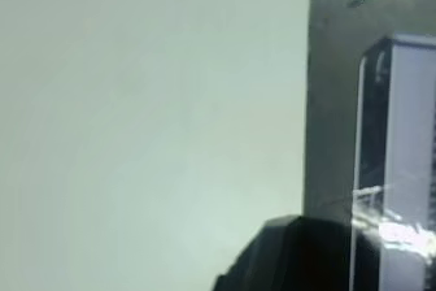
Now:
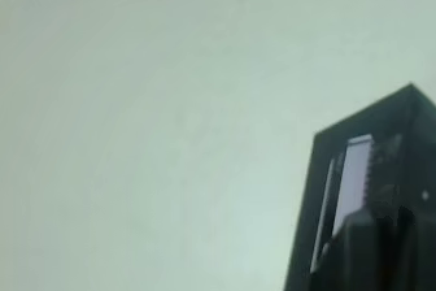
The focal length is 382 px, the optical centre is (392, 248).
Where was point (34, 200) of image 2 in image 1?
[31, 75]
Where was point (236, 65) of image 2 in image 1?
out of view
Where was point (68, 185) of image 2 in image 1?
[75, 65]
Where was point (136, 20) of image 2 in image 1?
out of view
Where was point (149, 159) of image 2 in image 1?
[177, 52]
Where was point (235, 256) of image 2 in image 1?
[272, 152]
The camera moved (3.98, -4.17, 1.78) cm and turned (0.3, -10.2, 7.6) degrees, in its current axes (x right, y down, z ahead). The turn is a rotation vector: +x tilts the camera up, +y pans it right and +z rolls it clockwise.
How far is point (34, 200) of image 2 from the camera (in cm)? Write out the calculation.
Match in image 1: (31, 75)
Lens distortion: too large to triangulate
Depth by eye ≈ 22.2 cm
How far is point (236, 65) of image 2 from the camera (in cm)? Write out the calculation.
Match in image 1: out of view, so can't triangulate
Depth by eye ≈ 20.6 cm
